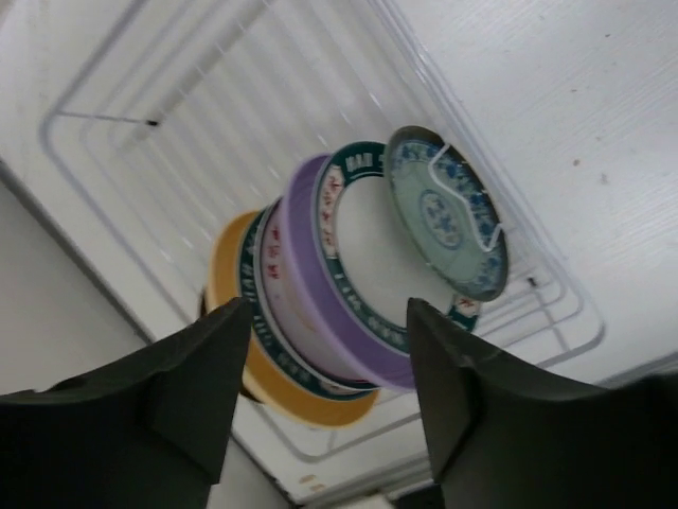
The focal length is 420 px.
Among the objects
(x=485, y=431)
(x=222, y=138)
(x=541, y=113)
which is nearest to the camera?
(x=485, y=431)

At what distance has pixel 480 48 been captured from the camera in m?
0.347

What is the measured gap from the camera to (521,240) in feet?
1.283

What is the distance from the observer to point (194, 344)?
0.099m

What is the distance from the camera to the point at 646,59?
12.60 inches

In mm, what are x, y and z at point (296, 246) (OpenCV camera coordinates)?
(-28, -8, 252)

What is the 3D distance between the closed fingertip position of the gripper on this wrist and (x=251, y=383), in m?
0.151

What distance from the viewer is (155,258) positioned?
0.515 metres

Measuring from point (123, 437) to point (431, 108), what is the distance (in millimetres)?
369

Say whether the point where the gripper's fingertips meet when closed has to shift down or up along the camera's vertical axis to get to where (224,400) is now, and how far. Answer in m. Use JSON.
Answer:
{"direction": "down", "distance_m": 0.022}

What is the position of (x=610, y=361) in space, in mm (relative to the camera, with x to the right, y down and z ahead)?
(268, 100, 409)

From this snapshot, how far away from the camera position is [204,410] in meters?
0.099

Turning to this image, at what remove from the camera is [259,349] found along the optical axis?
28.8cm

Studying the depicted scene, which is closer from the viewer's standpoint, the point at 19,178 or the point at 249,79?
the point at 249,79

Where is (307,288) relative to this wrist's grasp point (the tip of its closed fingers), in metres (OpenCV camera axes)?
(-0.014, 0.001, 0.096)

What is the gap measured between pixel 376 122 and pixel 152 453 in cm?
36.3

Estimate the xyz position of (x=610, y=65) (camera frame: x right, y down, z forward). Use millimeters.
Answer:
(214, -155, 327)

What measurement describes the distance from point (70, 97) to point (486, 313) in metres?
0.519

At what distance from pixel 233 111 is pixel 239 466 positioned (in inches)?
20.94

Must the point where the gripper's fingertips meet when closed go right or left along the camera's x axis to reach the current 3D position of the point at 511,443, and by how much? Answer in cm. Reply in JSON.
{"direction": "right", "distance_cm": 3.0}

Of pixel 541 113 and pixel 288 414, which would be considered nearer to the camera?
pixel 288 414

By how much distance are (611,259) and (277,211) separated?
305 millimetres

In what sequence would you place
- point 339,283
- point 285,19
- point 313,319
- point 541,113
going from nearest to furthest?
point 313,319
point 339,283
point 541,113
point 285,19

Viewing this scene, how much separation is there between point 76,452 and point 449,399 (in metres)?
0.066

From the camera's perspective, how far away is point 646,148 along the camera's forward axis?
13.39 inches

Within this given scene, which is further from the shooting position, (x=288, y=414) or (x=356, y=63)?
(x=356, y=63)

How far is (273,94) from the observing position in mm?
406
